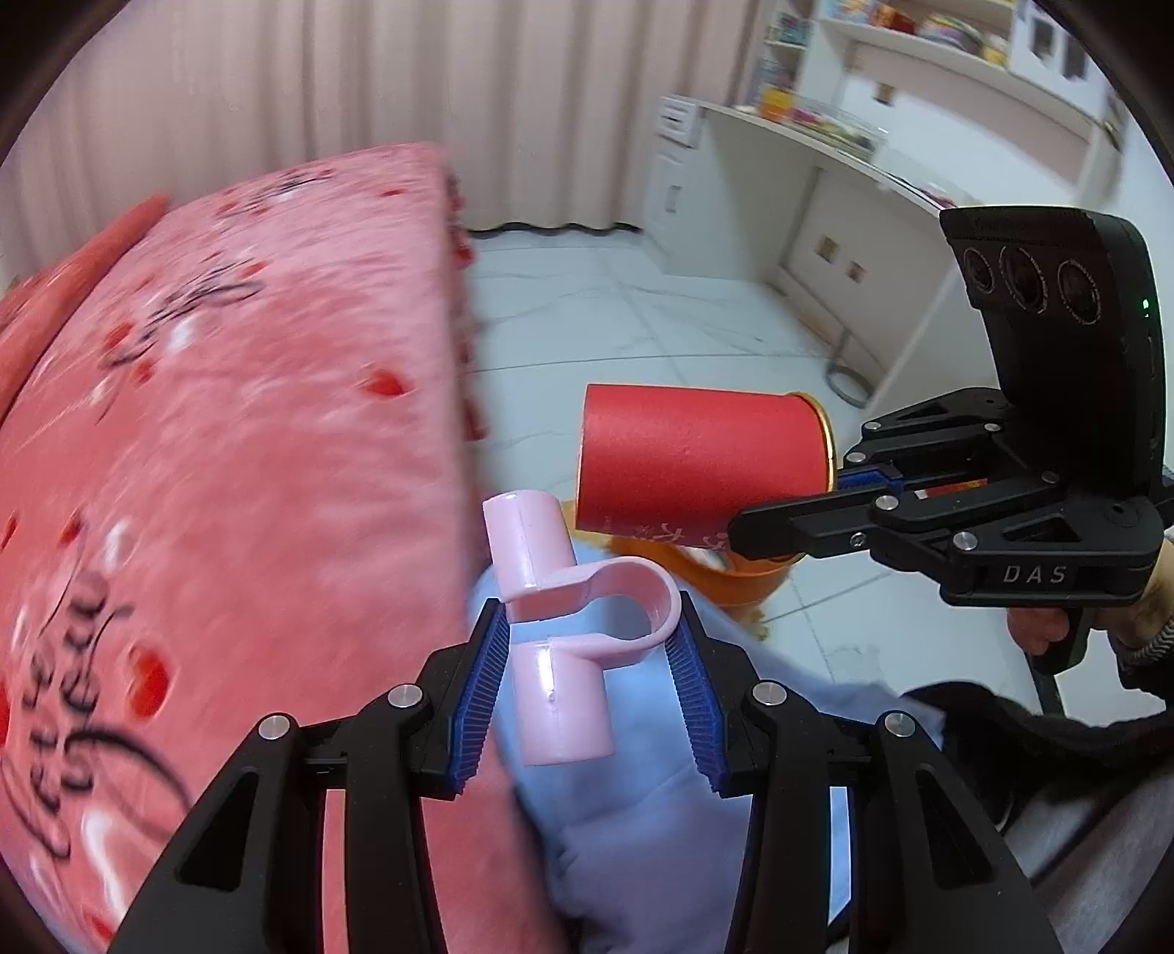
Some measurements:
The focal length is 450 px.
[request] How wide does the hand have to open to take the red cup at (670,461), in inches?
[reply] About 2.0 inches, judging by the image.
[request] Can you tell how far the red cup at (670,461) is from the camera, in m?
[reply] About 0.129 meters from the camera.
